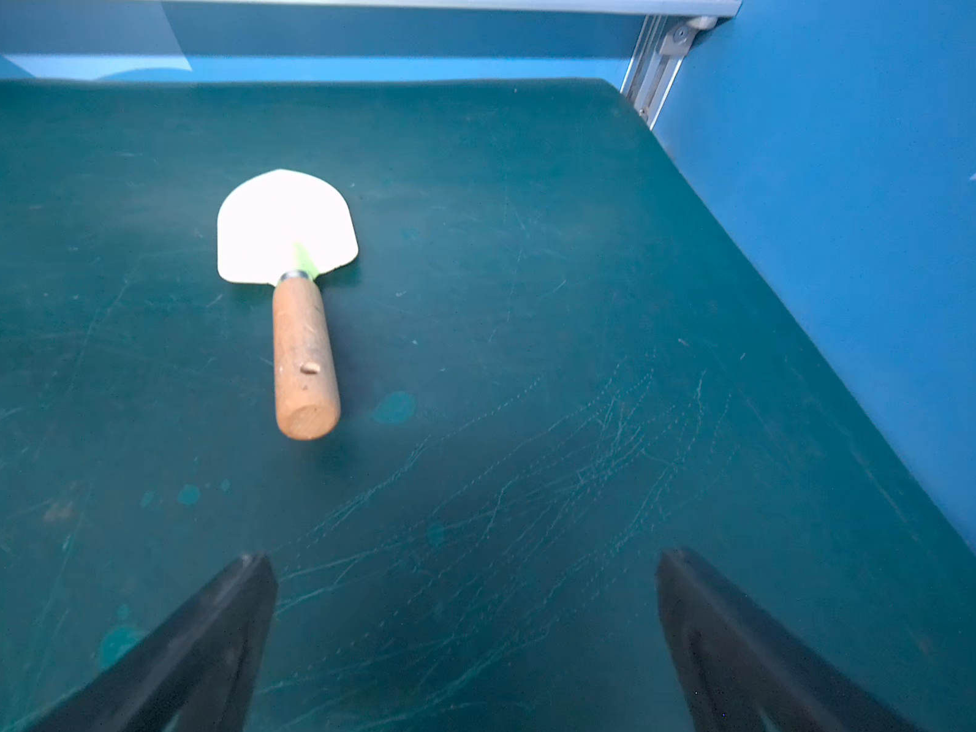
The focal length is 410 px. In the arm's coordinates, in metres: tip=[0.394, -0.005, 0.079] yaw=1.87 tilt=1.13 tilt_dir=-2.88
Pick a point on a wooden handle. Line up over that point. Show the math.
Wooden handle: at (304, 369)
Spot straight below the gripper: (440, 635)
Error right in the image ≈ -0.062 m
Error up in the image ≈ 0.087 m
Image right, in the arm's axes = (cos(yaw), sin(yaw)) = (cos(1.87), sin(1.87)) = (-0.295, 0.956)
Image up, in the arm's axes = (-sin(yaw), cos(yaw)) = (-0.956, -0.295)
Move = error right × image right + error up × image up = -0.062 × (-0.295, 0.956) + 0.087 × (-0.956, -0.295) = (-0.065, -0.085) m
New position = tip + move = (0.394, -0.005) + (-0.065, -0.085) = (0.329, -0.090) m
Length of the move = √((-0.065)² + (-0.085)²) = 0.107 m
Lined up already (within 0.02 m)? 0.107 ≥ 0.02, so no
